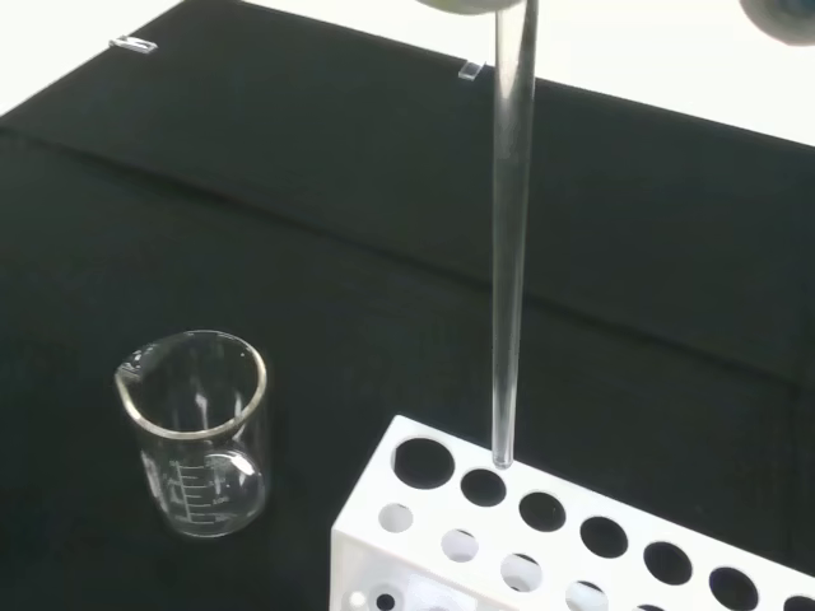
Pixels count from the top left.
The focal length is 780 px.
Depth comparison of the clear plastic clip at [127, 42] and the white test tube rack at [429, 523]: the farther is the clear plastic clip.
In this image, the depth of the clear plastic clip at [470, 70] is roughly 834 mm.
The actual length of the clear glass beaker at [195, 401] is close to 112 mm.
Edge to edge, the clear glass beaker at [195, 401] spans 62 mm.
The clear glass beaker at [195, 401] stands 97 mm high.
